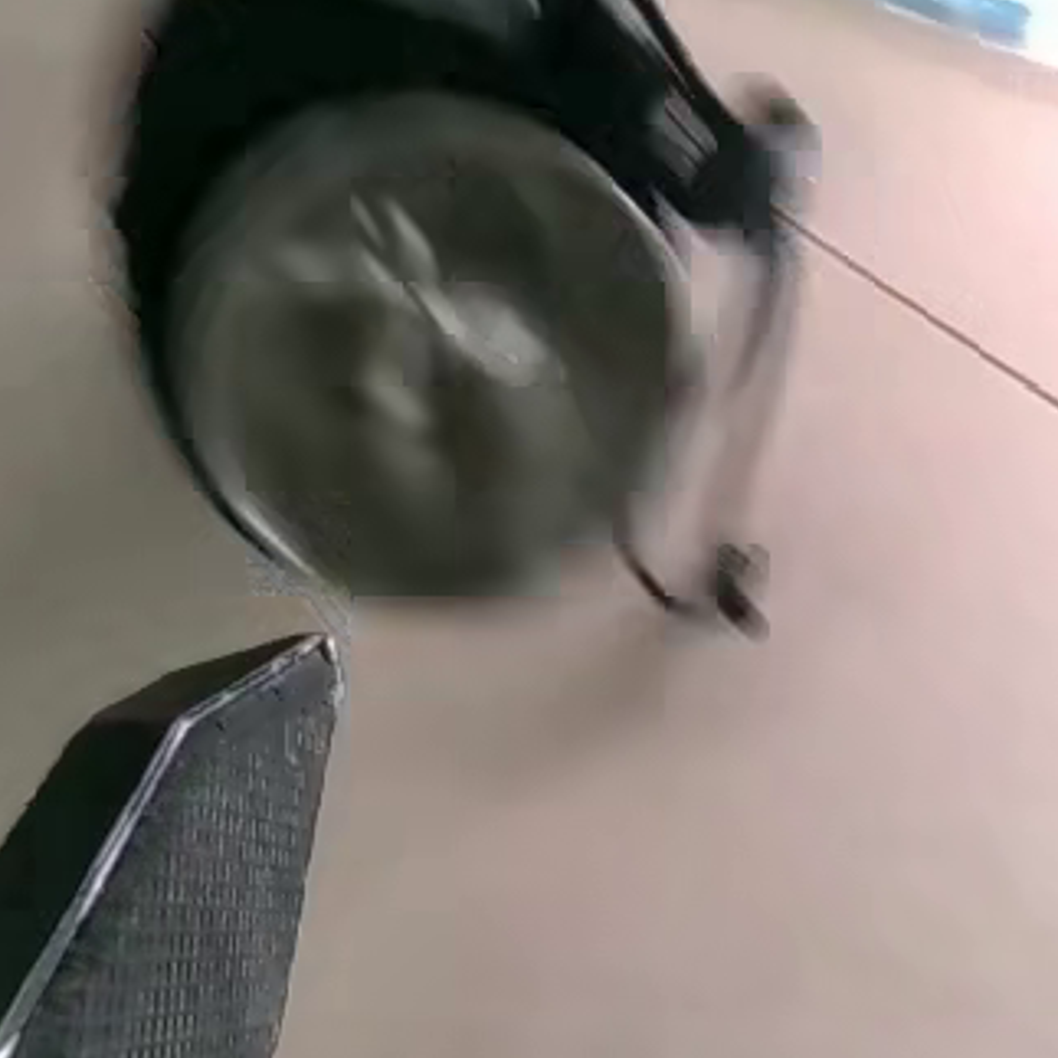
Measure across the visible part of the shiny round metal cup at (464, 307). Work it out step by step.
Physical size ≈ 5.0 cm
Endpoints: (234, 523), (605, 176)
Size in pixels = √((605 − 234)² + (523 − 176)²) = 508 px
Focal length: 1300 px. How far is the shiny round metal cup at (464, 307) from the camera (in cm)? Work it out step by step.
Distance = focal length × physical size / size in pixels = 1300 × 5.0 / 508 = 12.8 cm
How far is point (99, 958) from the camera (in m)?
0.063
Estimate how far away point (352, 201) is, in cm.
12.1
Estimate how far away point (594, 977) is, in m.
0.174
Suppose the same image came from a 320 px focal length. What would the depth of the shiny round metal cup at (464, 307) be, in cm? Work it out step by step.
Distance = focal length × physical size / size in pixels = 320 × 5.0 / 508 = 3.1 cm
